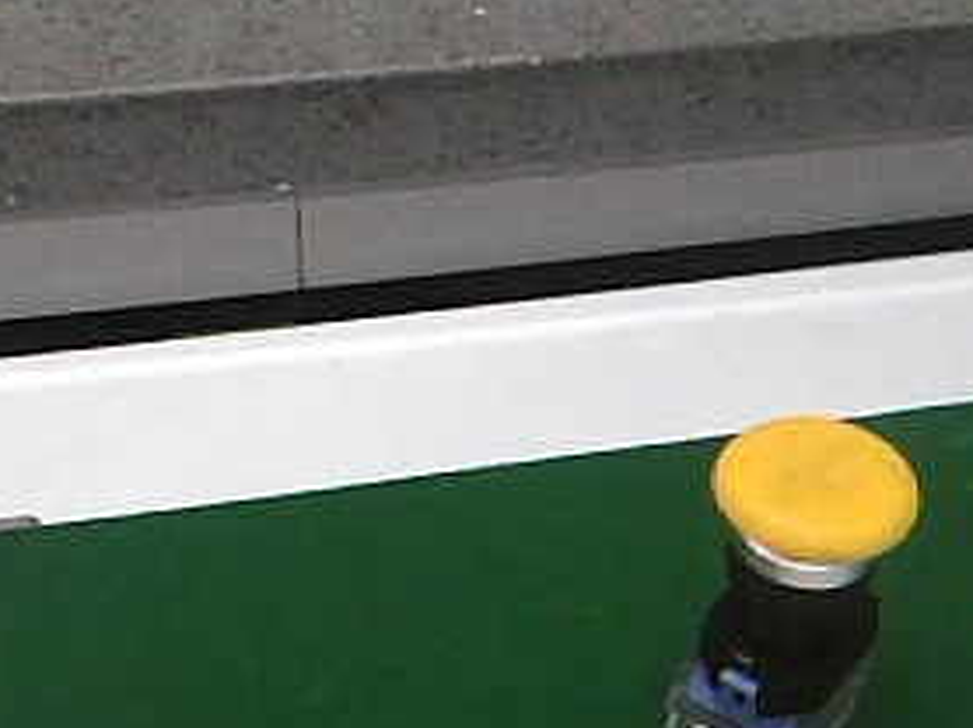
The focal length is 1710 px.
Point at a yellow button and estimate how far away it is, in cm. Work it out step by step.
Position in the image: (820, 491)
Edges: (715, 490), (918, 490)
Span in the image = 918 − 715 = 203 px
Physical span ≈ 3.6 cm
Distance from the camera = focal length × physical span / span in the image = 1710 × 3.6 / 203 = 30.3 cm
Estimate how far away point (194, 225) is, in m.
0.55
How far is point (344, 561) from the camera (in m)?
0.41
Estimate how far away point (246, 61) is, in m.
0.52
